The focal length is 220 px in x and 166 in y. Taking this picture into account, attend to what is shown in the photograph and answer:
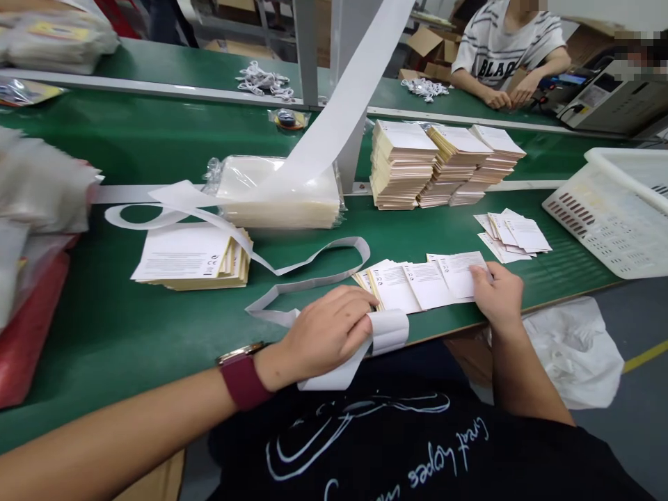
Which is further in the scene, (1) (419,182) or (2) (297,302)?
(1) (419,182)

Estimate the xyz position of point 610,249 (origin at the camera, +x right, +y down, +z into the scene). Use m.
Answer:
(0.544, -0.002, 0.325)

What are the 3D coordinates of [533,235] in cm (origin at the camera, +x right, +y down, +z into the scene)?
(40.2, -3.9, 36.8)

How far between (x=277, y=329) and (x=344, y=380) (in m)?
0.11

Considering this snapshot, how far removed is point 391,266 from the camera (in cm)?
31.9

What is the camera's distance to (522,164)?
3.182ft

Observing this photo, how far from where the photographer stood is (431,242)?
1.208ft

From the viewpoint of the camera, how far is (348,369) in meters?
0.23

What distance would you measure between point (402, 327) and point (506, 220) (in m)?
0.38

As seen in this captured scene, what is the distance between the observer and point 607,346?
490mm

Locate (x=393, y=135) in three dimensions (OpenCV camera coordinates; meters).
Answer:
(0.083, -0.211, 0.291)

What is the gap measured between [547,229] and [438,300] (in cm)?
39.8

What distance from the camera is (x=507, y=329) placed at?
0.24 metres

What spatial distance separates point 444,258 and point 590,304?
659mm

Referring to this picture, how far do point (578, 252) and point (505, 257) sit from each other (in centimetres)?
21.8

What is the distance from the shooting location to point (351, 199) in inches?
16.99

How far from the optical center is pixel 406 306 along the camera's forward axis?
0.916 feet

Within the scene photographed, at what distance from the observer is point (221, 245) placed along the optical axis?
0.29m

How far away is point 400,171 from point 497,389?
45.0 centimetres
